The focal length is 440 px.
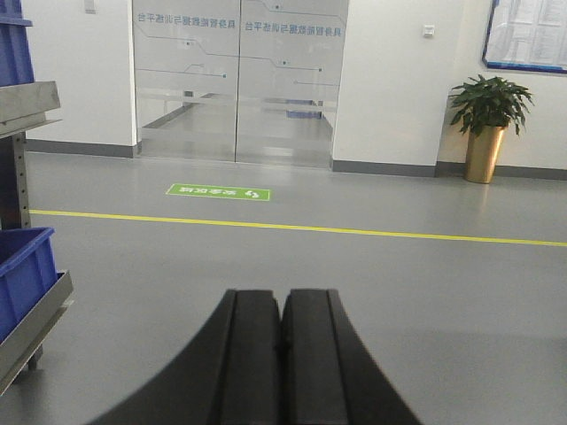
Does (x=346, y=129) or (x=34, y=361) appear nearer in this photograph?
(x=34, y=361)

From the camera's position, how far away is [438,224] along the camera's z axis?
2.845 m

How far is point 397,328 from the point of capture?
5.641 ft

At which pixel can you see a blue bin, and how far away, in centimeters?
(21,279), 103.8 centimeters

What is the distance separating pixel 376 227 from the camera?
272.6cm

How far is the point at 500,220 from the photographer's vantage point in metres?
3.012

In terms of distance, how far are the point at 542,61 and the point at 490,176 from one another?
3.769 feet

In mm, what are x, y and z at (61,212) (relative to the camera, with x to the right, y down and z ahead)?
(-1311, 114, 2643)

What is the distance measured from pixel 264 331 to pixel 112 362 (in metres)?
1.526

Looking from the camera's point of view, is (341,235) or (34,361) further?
(341,235)

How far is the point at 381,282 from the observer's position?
80.78 inches

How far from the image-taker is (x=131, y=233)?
7.940ft

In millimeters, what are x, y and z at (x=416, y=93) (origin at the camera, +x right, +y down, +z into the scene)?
(1238, -882, 3816)

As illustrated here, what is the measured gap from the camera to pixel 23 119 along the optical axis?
976 millimetres

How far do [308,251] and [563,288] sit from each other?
1.252 meters

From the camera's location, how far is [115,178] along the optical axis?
11.066ft

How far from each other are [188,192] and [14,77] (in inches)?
86.24

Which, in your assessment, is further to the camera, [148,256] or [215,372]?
[148,256]
